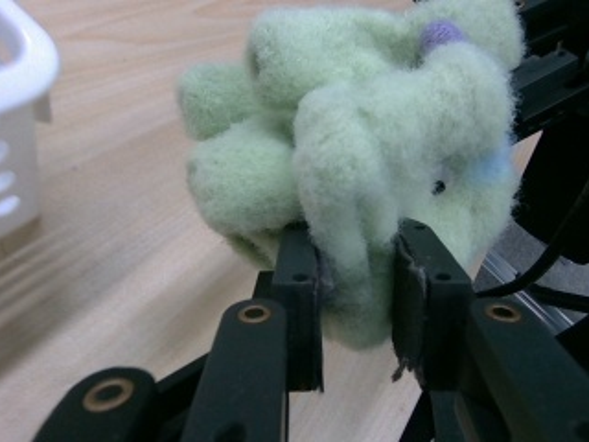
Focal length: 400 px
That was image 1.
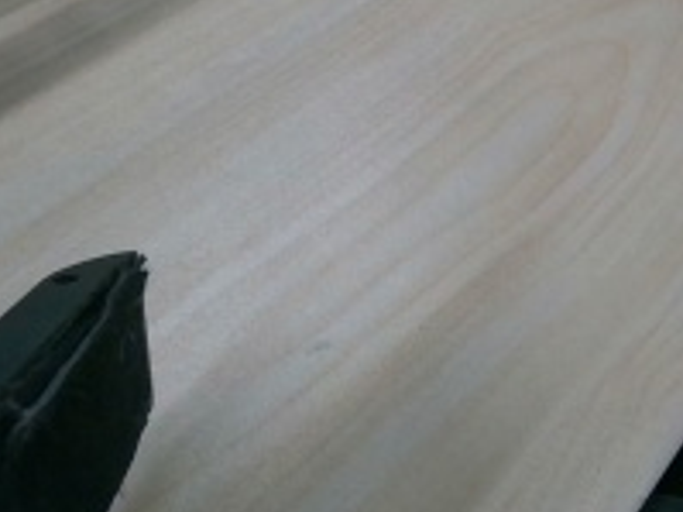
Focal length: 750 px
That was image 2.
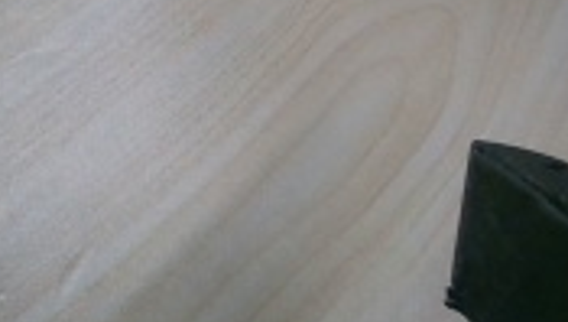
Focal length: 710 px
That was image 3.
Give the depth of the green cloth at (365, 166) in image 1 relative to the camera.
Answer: The green cloth at (365, 166) in image 1 sits about 78 millimeters away.
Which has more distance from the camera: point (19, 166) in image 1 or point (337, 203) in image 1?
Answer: The more distant is point (19, 166) in image 1.
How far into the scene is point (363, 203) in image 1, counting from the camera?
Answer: About 83 millimeters.
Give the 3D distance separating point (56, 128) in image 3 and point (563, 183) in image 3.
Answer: It's about 83 millimeters.
